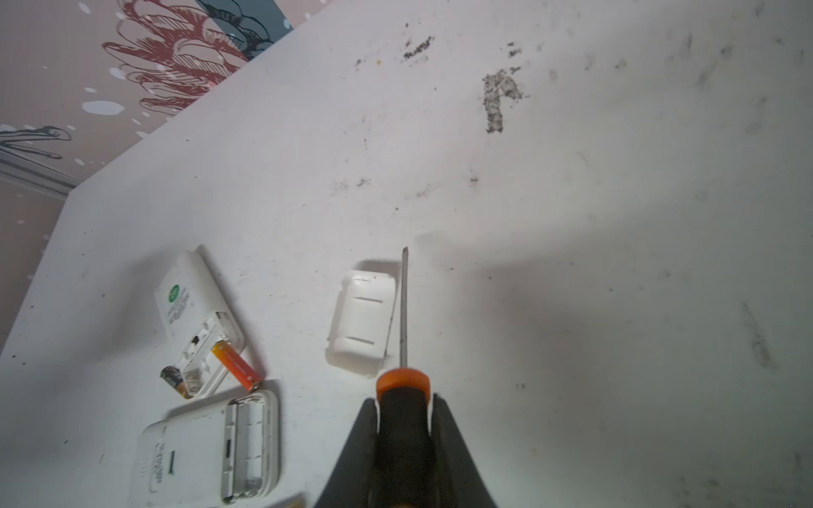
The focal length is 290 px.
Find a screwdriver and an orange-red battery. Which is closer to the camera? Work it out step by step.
Screwdriver: at (405, 454), depth ≈ 6.9 cm
Orange-red battery: at (224, 352), depth ≈ 19.8 cm
Comparison: 6.9 < 19.8
Closer to the camera: screwdriver
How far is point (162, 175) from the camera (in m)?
0.391
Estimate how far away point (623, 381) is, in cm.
11.4
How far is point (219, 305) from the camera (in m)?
0.231
